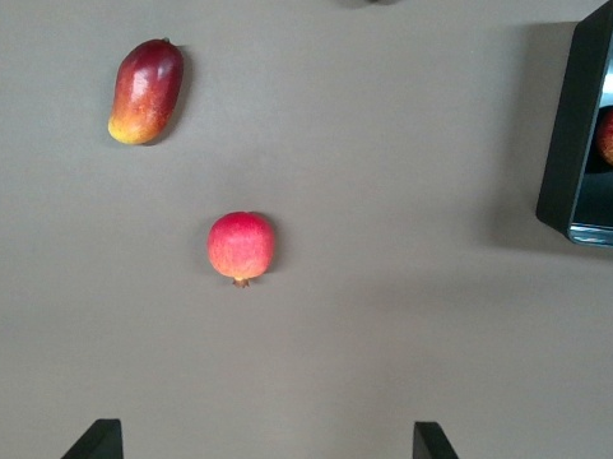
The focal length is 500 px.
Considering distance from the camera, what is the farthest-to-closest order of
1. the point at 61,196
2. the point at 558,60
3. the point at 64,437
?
the point at 64,437 > the point at 61,196 > the point at 558,60

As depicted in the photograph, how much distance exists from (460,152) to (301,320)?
0.280 metres

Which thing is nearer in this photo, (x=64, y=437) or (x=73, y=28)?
(x=73, y=28)

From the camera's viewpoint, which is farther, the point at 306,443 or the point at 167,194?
the point at 306,443

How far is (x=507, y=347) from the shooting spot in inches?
24.30

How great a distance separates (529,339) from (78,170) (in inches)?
23.60

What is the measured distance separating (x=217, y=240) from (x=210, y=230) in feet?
0.212

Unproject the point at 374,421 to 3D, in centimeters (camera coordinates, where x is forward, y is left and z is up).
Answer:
(64.2, -9.0, -25.5)

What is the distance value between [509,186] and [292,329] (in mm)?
315

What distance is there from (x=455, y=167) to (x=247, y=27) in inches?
11.33

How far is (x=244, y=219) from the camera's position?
55.5 cm

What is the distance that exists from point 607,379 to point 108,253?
2.144 feet

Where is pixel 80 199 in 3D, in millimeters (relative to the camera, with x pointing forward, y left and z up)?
(613, 281, 37)

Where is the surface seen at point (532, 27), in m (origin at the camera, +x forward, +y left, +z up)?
(0.559, -0.248, 0.222)

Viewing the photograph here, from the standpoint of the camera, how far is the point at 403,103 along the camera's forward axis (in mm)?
578

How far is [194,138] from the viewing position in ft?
1.951

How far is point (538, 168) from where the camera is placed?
0.582m

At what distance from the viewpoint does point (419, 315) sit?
24.26 inches

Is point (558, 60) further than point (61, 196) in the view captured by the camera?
No

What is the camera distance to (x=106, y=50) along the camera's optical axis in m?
0.583

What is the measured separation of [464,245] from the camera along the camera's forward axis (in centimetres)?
60.0

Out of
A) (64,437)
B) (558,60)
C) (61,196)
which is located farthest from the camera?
(64,437)

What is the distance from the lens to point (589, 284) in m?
0.601
